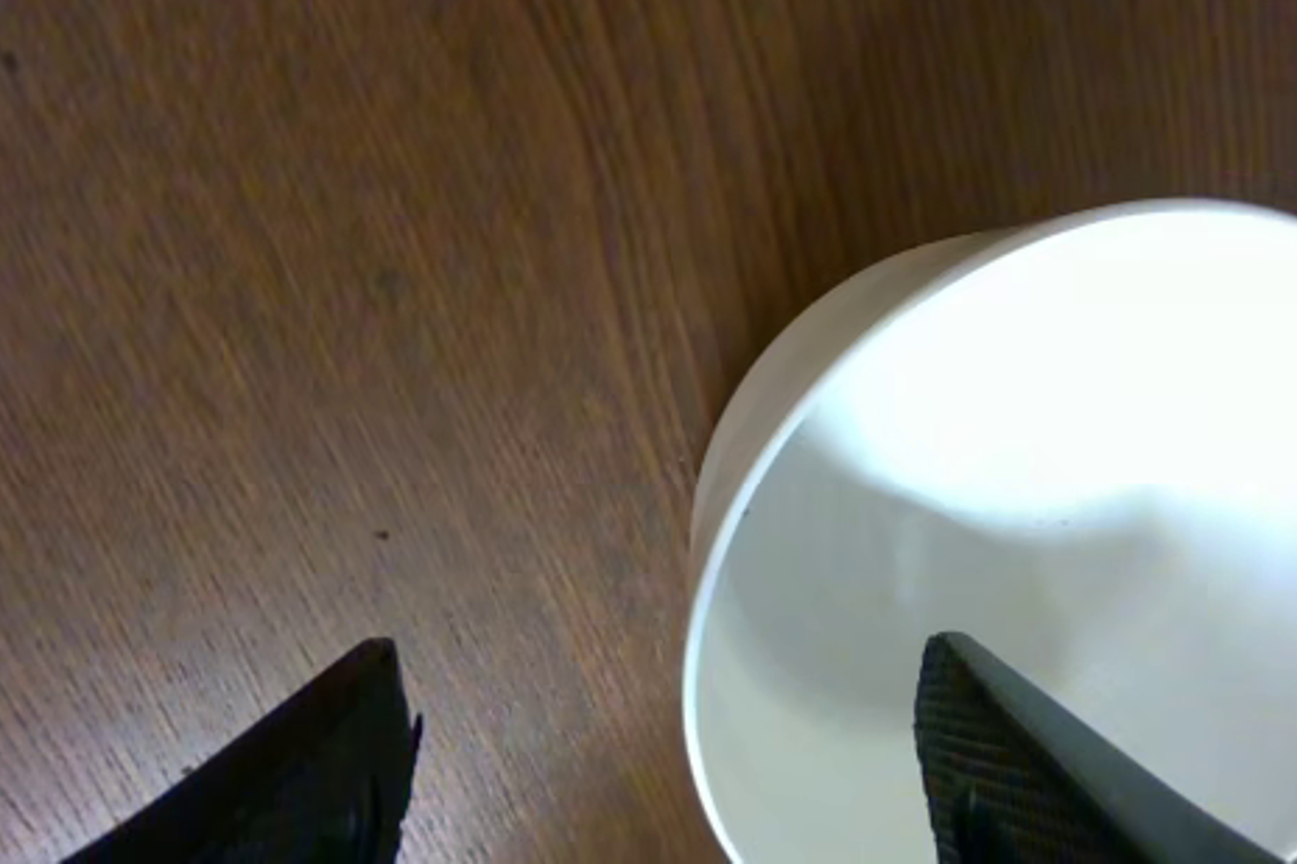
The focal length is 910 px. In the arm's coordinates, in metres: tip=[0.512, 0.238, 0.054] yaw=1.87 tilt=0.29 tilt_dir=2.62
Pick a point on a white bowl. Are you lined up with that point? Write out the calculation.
White bowl: pixel (1091, 529)
Going straight down, the gripper lands at: (591, 471)
Offset right in the image ≈ 0.094 m
Offset up in the image ≈ -0.017 m
Image right, in the arm's axes = (cos(yaw), sin(yaw)) = (cos(1.87), sin(1.87)) = (-0.295, 0.956)
Image up, in the arm's axes = (-sin(yaw), cos(yaw)) = (-0.956, -0.295)
Move = offset right · image right + offset up · image up = 0.094 · (-0.295, 0.956) + (-0.017) · (-0.956, -0.295) = (-0.011, 0.095) m
Target = tip + move = (0.512, 0.238) + (-0.011, 0.095) = (0.501, 0.333) m
Distance to move = √((-0.011)² + 0.095²) = 0.096 m
Lined up (within 0.02 m)? 0.096 ≥ 0.02, so no
